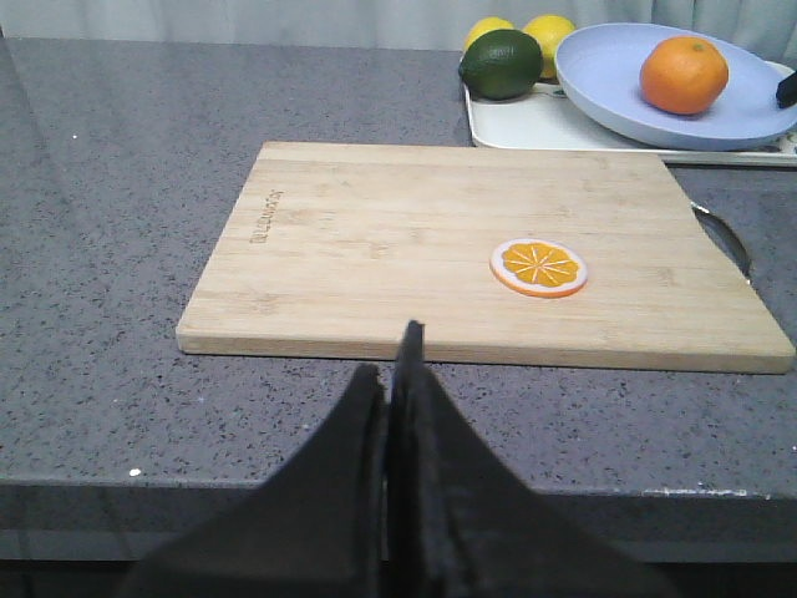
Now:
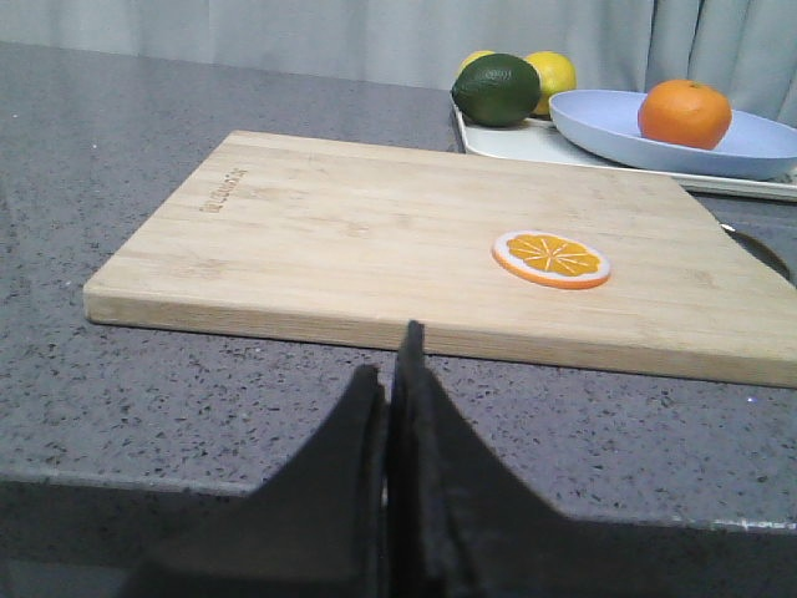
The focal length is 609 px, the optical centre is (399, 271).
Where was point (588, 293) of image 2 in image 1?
[566, 301]
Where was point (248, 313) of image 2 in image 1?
[300, 341]
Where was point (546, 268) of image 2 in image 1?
[533, 279]
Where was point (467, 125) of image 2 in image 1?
[475, 101]
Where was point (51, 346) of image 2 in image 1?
[159, 377]
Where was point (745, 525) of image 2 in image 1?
[667, 492]
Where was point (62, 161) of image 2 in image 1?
[126, 187]
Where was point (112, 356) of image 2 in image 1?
[205, 383]
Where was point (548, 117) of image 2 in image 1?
[555, 80]
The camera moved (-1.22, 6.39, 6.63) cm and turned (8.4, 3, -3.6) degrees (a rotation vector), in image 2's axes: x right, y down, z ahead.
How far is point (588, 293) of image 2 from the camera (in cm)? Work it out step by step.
In image 1: (566, 301)
Lens distortion: small
With the camera's turn undone = (566, 301) rotated by (-8.4, -3, 3.6) degrees = (530, 400)
Disparity in y = 400 - 293 = 107 px
Pixels from centre = 400 - 271 = 129 px
Depth = (focal length * move down - pixels from centre * move ahead) / disparity = (609 * 6.39 - 129 * 6.63) / 107 = (3891.51 - 855.27) / 107 = 3036.24 / 107 = 28.4 cm
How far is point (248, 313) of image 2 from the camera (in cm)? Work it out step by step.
In image 1: (300, 341)
Lens distortion: small
With the camera's turn undone = (300, 341) rotated by (-8.4, -3, 3.6) degrees = (256, 427)
Disparity in y = 427 - 313 = 114 px
Pixels from centre = 427 - 271 = 156 px
Depth = (focal length * move down - pixels from centre * move ahead) / disparity = (609 * 6.39 - 156 * 6.63) / 114 = (3891.51 - 1034.28) / 114 = 2857.23 / 114 = 25.1 cm
